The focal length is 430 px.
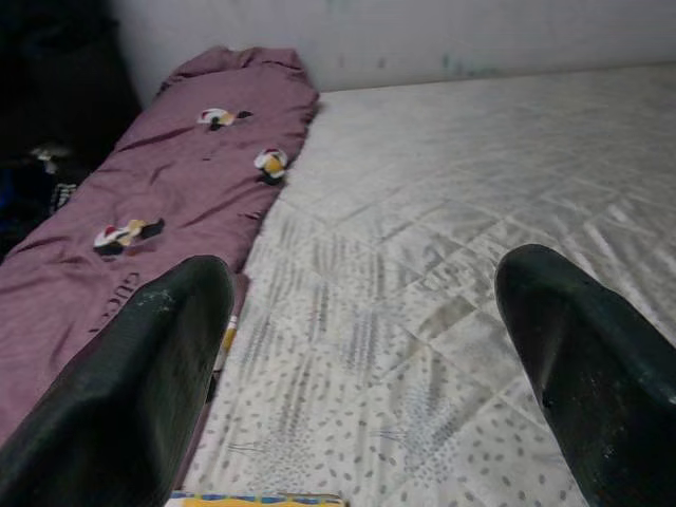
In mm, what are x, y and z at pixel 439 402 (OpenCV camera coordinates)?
(101, 153, 447)

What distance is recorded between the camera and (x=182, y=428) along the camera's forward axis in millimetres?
78

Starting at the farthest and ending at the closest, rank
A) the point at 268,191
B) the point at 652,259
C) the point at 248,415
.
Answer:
the point at 268,191
the point at 652,259
the point at 248,415

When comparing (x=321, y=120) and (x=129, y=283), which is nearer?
(x=129, y=283)

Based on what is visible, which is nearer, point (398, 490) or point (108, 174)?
point (398, 490)

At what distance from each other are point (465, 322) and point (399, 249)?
0.555 feet

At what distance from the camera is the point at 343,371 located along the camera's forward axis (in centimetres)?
49.3

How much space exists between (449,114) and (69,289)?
2.886 feet

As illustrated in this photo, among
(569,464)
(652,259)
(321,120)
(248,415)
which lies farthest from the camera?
(321,120)

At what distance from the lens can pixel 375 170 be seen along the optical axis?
2.840 feet

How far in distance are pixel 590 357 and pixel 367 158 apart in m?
0.868

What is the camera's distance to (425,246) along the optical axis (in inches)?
25.80

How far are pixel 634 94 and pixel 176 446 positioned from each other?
1.268 m

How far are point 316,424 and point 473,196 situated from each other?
482mm

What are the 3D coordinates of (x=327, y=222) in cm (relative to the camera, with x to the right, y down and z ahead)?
(-2.4, -5.7, 73.9)

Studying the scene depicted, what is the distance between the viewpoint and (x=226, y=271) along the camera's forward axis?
0.102 meters

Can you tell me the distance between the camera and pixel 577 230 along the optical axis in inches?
25.34

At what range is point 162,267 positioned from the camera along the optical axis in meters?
0.645

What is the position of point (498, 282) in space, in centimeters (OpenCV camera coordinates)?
(3.7, 0.6, 10.3)

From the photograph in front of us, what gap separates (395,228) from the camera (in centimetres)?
70.0

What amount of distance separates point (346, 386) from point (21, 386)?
15.13 inches

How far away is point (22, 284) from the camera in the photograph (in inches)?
26.42

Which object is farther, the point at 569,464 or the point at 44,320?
the point at 44,320
